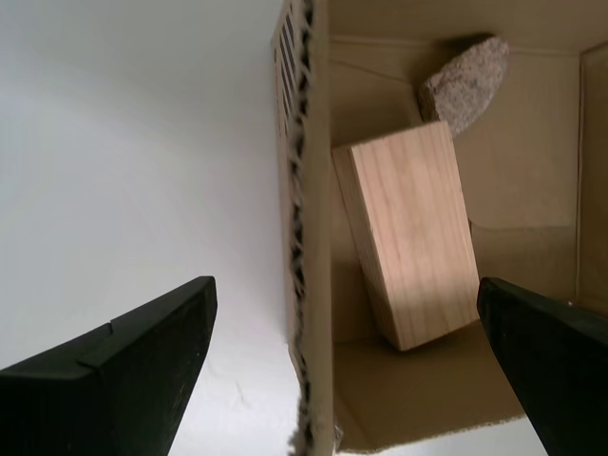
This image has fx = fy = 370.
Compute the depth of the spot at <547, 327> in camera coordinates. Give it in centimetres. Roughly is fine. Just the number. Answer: 8
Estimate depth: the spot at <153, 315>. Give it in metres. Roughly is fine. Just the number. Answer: 0.08
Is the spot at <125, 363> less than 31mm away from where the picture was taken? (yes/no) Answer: No
